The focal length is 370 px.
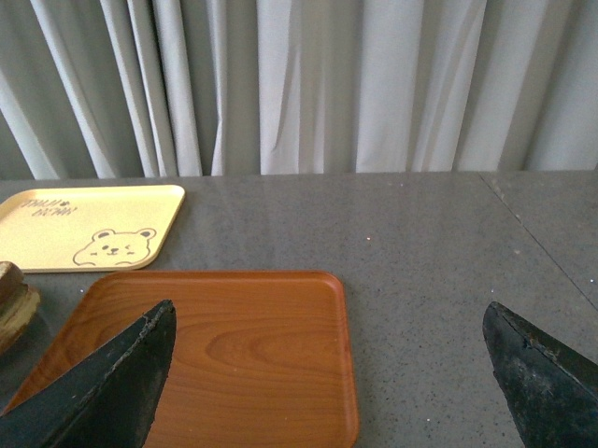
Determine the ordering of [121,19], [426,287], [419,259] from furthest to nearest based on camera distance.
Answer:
1. [121,19]
2. [419,259]
3. [426,287]

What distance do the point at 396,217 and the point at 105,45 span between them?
55.5cm

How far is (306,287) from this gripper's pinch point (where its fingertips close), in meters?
0.355

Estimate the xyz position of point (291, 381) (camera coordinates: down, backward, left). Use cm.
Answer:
(14.3, -34.6, 0.8)

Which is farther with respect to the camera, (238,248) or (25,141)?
(25,141)

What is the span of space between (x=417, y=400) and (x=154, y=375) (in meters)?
0.307

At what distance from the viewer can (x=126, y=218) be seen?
59.3 centimetres

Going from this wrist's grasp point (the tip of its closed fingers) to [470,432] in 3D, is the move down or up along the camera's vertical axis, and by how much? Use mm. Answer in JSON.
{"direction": "down", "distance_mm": 149}

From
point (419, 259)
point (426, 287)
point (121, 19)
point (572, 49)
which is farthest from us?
point (572, 49)

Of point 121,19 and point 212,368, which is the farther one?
point 121,19

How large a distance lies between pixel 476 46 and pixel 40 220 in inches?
29.04

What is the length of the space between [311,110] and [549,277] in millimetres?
438

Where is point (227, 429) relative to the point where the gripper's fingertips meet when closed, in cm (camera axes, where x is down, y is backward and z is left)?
(14.7, -21.0, 6.8)

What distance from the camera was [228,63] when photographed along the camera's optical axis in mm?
615

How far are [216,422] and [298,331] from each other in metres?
0.120

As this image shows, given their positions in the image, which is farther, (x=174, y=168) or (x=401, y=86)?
(x=174, y=168)

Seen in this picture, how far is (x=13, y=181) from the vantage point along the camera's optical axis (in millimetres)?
718

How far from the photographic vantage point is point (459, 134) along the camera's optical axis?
0.673 m

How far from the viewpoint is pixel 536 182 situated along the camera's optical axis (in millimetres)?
681

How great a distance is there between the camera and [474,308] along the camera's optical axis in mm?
423

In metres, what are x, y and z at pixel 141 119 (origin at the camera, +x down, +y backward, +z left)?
(-0.191, -0.649, 0.277)

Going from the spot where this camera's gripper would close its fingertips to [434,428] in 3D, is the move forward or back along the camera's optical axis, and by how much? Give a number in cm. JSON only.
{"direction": "forward", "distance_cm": 21.1}

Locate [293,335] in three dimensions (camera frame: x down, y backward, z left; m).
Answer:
(0.112, -0.391, 0.006)

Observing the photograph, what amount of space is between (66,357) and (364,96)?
0.565 metres

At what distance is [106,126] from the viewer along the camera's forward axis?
0.680 metres

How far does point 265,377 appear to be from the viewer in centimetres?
35.0

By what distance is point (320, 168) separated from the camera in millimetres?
713
